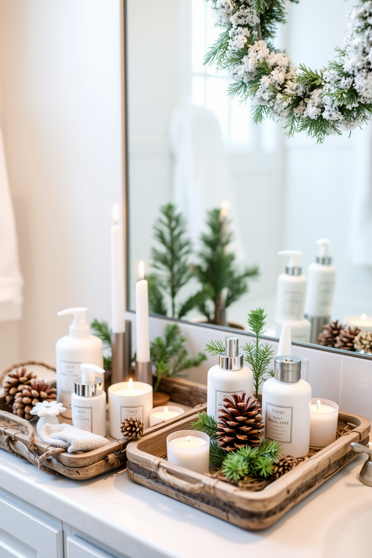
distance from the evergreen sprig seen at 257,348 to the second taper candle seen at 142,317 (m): 0.23
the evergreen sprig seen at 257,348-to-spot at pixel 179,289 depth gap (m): 0.38
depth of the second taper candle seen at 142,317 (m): 1.37
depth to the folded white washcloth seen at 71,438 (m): 1.17
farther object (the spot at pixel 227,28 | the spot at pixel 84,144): spot at pixel 84,144
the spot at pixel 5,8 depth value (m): 1.71
